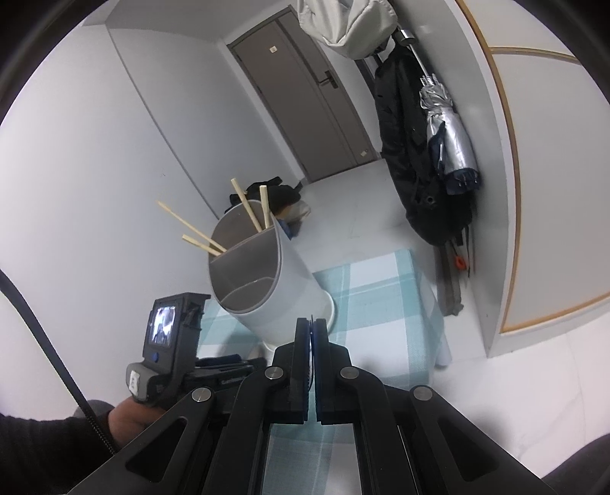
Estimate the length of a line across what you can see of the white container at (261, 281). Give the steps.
True span ≈ 10.8 cm
Edge pixels: (225, 309), (299, 256)
Span in pixels = √((299 − 225)² + (309 − 256)²) = 91 px
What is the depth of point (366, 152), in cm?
225.3
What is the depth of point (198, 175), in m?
1.34
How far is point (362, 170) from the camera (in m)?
2.18
